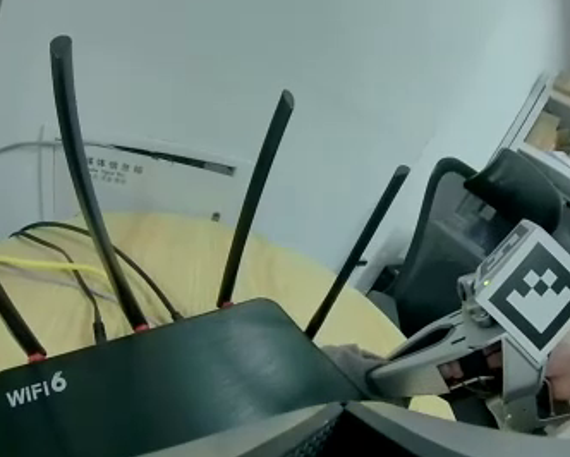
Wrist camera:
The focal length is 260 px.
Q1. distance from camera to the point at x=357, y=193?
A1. ~683 millimeters.

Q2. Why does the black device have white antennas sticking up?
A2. The antennas are actually black.

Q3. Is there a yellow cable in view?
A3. Yes, on the left.

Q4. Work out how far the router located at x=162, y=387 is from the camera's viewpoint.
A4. ~151 millimeters.

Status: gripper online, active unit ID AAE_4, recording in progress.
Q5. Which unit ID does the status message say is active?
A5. The active unit ID is AAE_4.

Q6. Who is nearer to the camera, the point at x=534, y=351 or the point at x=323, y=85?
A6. The point at x=534, y=351.

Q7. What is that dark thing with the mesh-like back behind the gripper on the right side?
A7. It looks like a black office chair.

